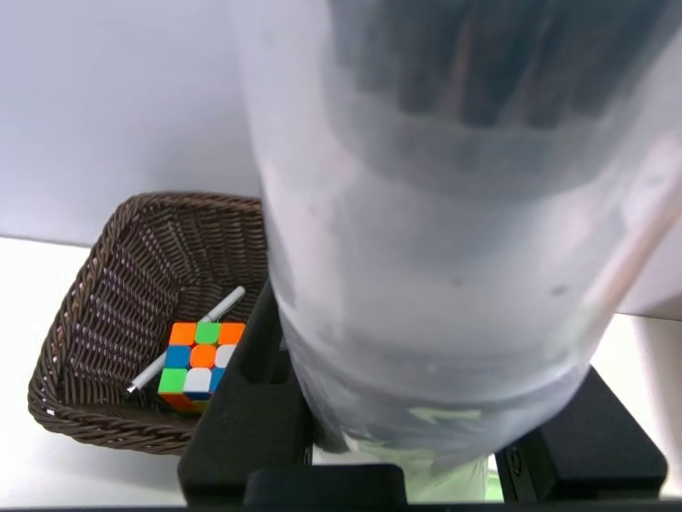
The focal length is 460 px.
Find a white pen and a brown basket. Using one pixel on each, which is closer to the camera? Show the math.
White pen: pixel (221, 308), depth: about 42.4 cm
Brown basket: pixel (74, 340), depth: about 32.7 cm
Depths: 32.7 < 42.4
Answer: brown basket
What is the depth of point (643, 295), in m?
0.416
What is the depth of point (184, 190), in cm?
39.9
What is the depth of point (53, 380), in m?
0.305
